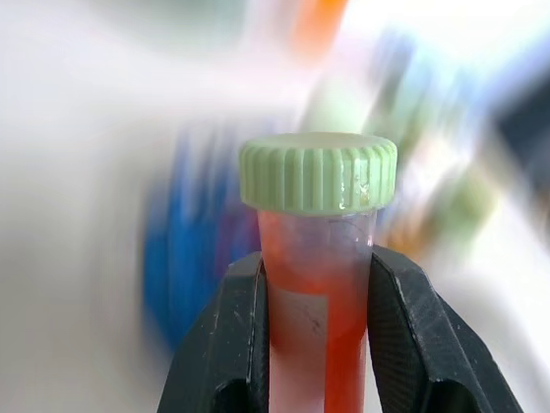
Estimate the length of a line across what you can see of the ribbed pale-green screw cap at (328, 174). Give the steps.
Real size ≈ 3.1 cm
Edges: (241, 174), (395, 174)
Apparent size = 395 - 241 = 154 px
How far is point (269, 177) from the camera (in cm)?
7.4
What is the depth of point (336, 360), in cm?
8.5
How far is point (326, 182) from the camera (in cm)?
7.1
